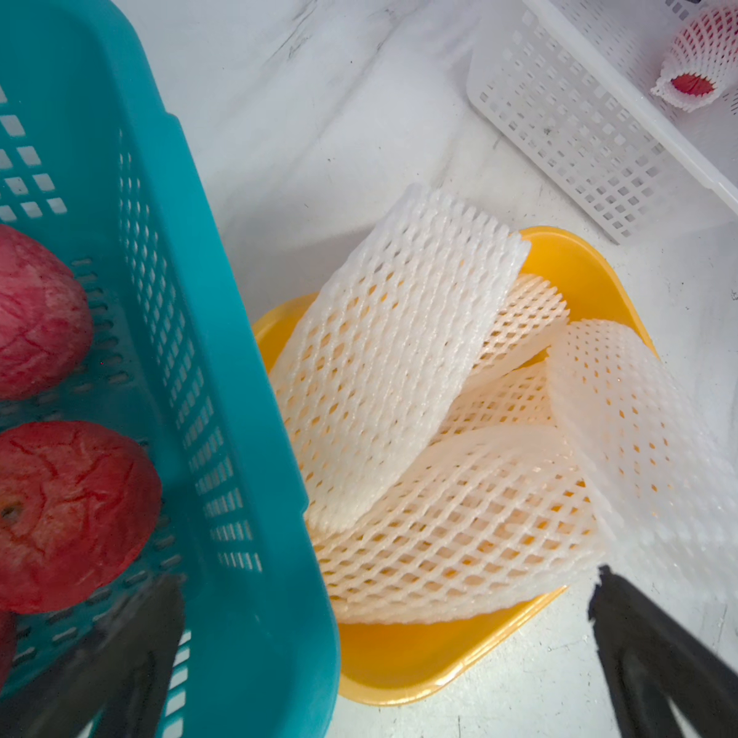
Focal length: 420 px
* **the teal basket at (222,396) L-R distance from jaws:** left: 5 cm
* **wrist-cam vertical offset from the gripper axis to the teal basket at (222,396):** up: 2 cm
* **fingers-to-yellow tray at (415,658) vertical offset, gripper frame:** down: 9 cm
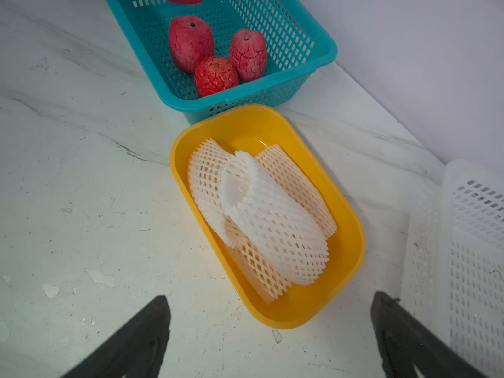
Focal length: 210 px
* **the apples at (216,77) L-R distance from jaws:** left: 8 cm
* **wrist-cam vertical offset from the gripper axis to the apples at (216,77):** up: 8 cm
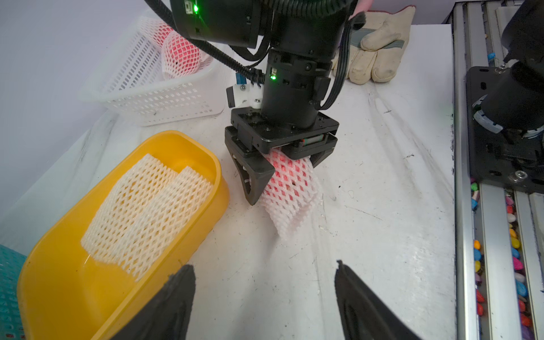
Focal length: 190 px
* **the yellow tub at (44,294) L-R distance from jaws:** left: 26 cm
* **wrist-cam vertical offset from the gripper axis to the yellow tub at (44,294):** down: 13 cm
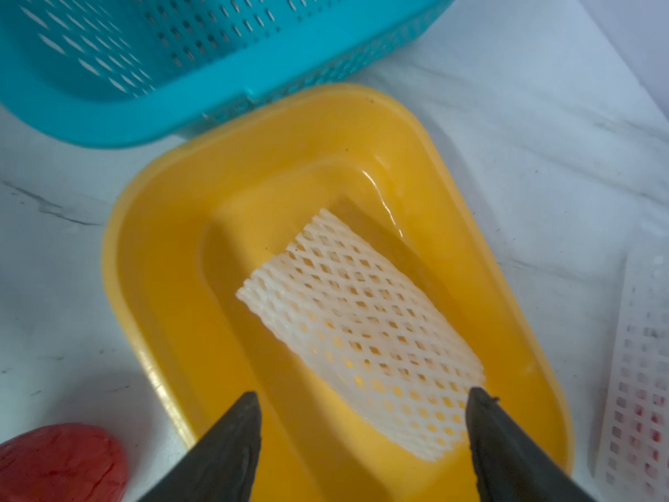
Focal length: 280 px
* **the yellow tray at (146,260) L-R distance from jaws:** left: 10 cm
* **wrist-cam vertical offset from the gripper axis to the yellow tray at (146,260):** up: 2 cm
